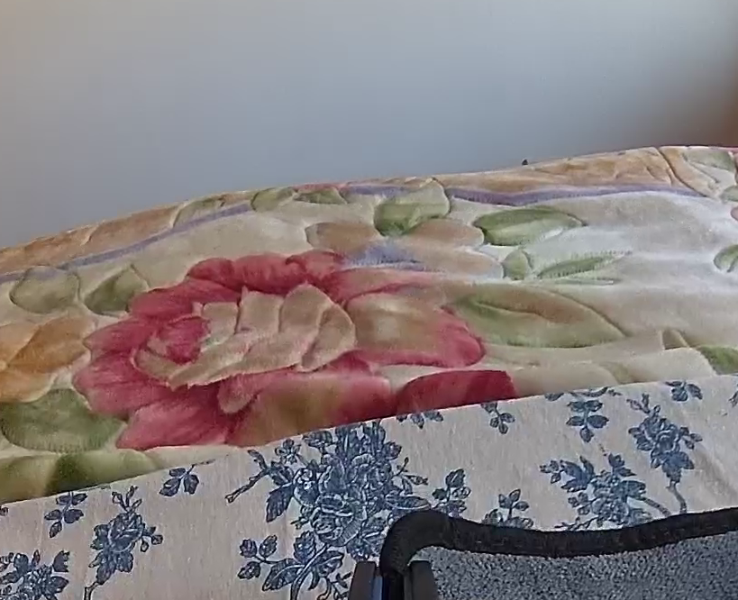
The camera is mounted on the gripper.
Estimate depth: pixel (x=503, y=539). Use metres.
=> 0.208 metres
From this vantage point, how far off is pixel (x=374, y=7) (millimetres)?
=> 1287 millimetres
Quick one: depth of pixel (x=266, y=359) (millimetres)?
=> 403 millimetres
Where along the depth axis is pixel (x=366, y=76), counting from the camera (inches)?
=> 52.7 inches
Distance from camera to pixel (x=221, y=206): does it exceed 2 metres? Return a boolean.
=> False
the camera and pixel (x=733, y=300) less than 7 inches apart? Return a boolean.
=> False
